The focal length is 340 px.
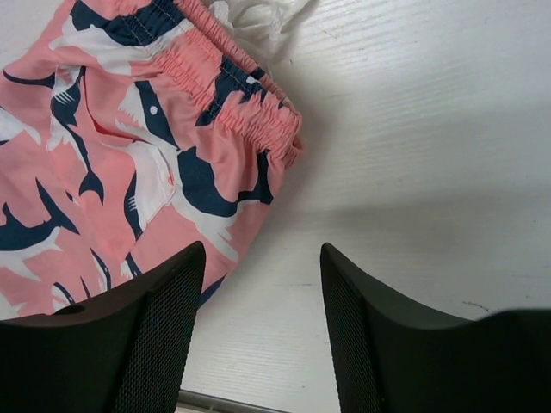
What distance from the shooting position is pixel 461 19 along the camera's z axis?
6.35 inches

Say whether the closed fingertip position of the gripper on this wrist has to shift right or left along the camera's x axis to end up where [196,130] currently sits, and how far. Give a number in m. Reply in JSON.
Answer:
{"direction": "left", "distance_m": 0.032}

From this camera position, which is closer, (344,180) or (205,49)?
(205,49)

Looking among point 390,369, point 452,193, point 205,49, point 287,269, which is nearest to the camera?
point 390,369

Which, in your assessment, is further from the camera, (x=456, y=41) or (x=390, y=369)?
(x=456, y=41)

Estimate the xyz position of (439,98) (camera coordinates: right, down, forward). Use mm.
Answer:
(86, -60, 178)

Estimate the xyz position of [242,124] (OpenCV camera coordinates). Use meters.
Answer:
(-0.015, -0.040, 0.155)

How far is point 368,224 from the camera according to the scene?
222 millimetres

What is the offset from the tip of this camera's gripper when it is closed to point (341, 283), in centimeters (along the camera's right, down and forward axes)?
(2.6, 0.5, -4.7)

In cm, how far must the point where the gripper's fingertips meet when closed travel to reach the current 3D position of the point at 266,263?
12.1

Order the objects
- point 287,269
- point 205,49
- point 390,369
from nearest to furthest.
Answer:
point 390,369 → point 205,49 → point 287,269

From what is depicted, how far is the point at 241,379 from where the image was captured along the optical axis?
345 millimetres

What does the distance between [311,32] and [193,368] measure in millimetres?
348

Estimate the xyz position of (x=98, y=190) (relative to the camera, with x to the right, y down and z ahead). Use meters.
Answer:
(-0.118, -0.014, 0.224)

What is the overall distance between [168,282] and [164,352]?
0.02 m

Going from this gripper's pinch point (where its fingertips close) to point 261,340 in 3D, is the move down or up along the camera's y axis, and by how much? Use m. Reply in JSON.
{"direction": "down", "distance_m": 0.101}

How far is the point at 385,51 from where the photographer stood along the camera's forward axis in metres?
0.18

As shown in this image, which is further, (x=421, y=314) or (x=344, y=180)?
(x=344, y=180)

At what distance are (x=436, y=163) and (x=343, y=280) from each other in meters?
0.12

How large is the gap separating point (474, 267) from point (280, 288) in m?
0.14

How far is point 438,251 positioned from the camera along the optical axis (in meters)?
0.21

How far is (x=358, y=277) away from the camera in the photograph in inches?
4.06

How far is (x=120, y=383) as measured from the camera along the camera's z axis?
2.82 inches

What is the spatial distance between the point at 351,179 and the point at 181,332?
0.465 feet

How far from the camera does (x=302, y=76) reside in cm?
20.0

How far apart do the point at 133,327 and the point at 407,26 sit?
182mm

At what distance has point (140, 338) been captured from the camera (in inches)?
3.17
